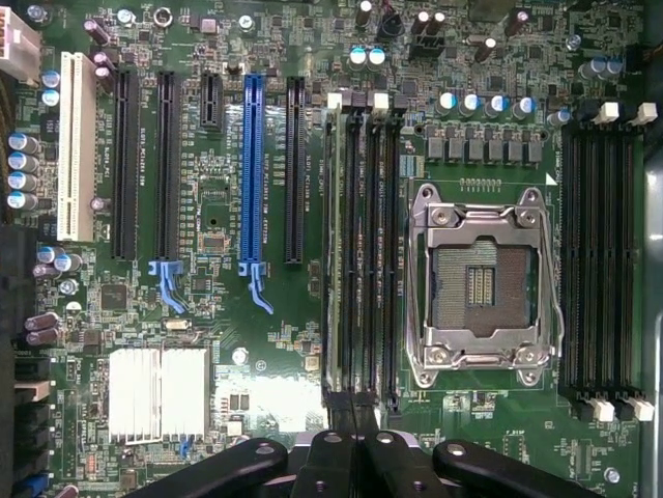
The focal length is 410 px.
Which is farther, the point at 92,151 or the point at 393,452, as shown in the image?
the point at 92,151

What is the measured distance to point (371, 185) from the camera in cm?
20.6

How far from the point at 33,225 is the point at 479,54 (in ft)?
0.783

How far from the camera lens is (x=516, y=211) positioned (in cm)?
20.7

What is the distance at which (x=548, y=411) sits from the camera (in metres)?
0.213

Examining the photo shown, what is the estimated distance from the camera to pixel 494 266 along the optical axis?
0.209 m

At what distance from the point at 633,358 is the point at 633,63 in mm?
158

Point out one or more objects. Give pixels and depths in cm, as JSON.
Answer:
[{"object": "finned heat sink", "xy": [157, 391], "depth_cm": 19.3}, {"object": "motherboard", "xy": [268, 342], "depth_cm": 20.4}]

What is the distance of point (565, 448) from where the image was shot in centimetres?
21.4

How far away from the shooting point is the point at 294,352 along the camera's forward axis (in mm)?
204

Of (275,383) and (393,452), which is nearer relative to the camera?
(393,452)

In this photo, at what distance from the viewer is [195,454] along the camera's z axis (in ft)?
0.660

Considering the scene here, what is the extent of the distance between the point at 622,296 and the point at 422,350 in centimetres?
11.0

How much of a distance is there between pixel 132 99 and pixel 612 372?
0.282 m

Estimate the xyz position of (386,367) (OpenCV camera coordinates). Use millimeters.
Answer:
(28, 57, 205)

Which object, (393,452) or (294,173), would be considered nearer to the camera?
(393,452)

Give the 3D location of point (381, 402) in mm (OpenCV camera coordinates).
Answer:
(26, 74, 204)

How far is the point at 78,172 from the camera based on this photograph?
184mm
